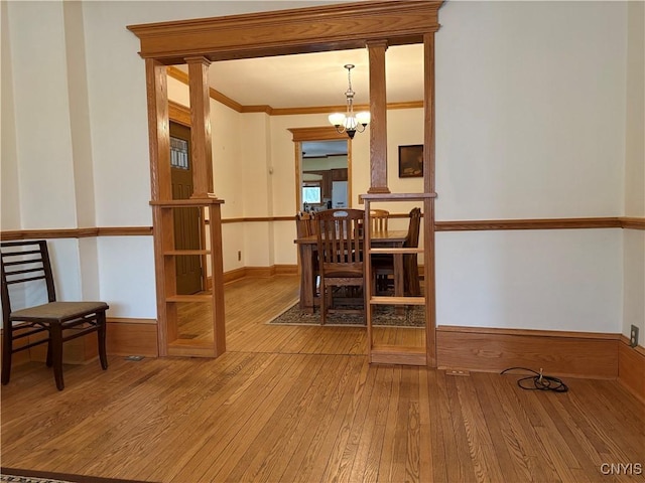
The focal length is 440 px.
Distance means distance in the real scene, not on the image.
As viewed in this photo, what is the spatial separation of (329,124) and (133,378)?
4.93 m

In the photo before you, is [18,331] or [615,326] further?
[18,331]

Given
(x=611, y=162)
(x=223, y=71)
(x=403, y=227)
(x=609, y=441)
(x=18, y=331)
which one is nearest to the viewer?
(x=609, y=441)

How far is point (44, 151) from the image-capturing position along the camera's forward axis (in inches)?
112

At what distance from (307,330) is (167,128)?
6.11ft

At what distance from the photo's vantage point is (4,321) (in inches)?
98.3

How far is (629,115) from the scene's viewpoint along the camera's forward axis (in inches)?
90.8

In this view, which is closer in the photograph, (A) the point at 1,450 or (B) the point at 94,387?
(A) the point at 1,450

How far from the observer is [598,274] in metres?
2.43

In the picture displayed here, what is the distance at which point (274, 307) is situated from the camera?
4.50 m

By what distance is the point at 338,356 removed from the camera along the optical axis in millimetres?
2916

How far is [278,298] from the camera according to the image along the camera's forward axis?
5.00 m

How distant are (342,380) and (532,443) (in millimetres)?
1027

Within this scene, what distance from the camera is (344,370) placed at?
105 inches

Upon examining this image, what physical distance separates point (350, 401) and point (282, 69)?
148 inches

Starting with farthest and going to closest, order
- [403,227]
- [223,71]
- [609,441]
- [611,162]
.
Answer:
[403,227] > [223,71] > [611,162] > [609,441]

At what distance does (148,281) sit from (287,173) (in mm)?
4084

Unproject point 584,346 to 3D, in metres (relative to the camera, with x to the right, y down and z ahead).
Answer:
(1.45, 0.58, 2.45)

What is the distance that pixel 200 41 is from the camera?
2.82 meters

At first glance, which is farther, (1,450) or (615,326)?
(615,326)

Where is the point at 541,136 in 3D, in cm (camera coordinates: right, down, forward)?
(122, -58, 245)

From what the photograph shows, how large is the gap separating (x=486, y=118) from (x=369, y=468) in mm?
1929

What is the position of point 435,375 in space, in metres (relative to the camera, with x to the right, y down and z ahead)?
(0.65, 0.77, 2.53)
